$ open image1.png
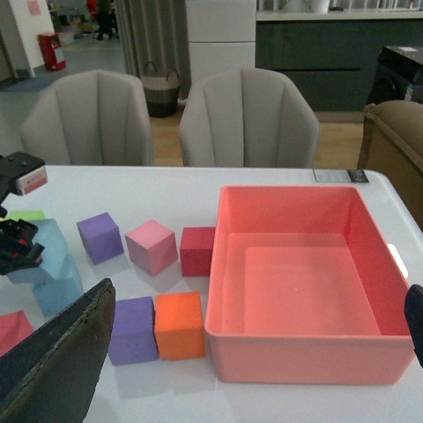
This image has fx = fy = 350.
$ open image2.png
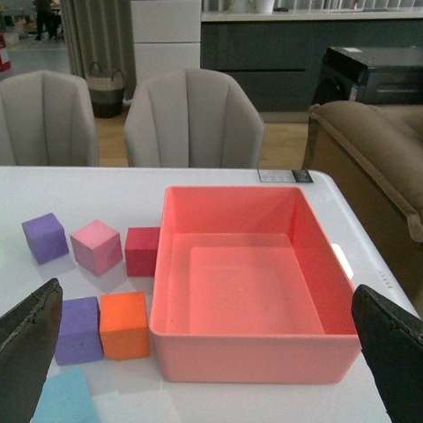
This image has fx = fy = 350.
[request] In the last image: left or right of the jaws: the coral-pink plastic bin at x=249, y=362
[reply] right
